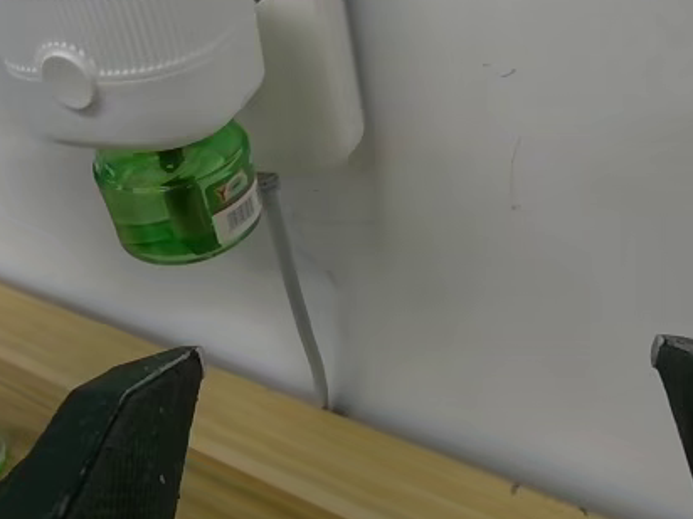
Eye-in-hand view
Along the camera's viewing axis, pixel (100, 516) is 2.6 inches out.
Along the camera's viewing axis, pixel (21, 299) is 20.4 inches out.
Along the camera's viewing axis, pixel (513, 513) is 12.2 inches out.
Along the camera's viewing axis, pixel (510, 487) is 12.6 inches out.
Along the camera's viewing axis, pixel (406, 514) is 12.5 inches out.
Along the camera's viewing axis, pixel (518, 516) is 12.2 inches out.
